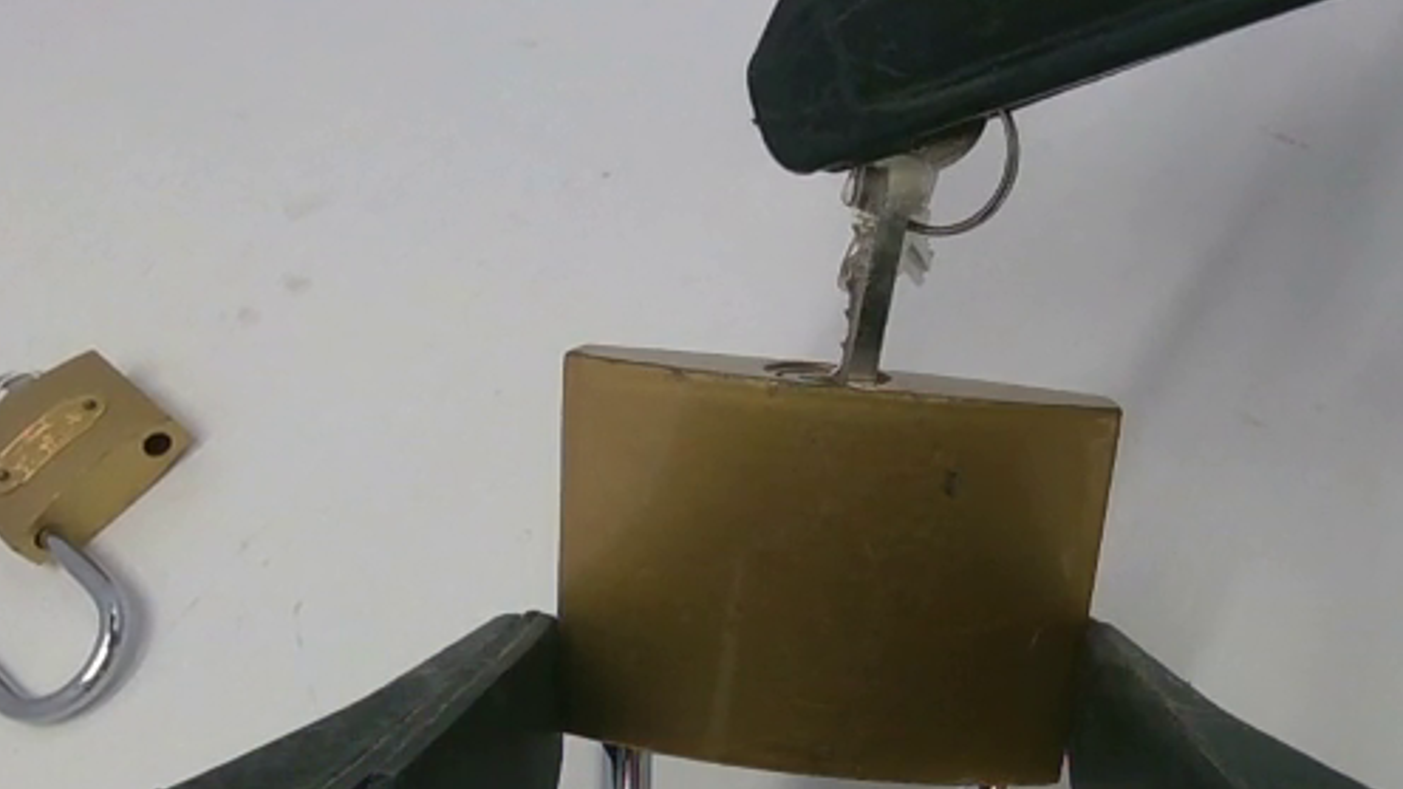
### Does the padlock at x=827, y=578 have a width larger than 4 cm? Yes or no?
yes

### What's the distance to the padlock at x=827, y=578 from the camera position? Round it. Tell me briefly.
Looks like 13 cm.

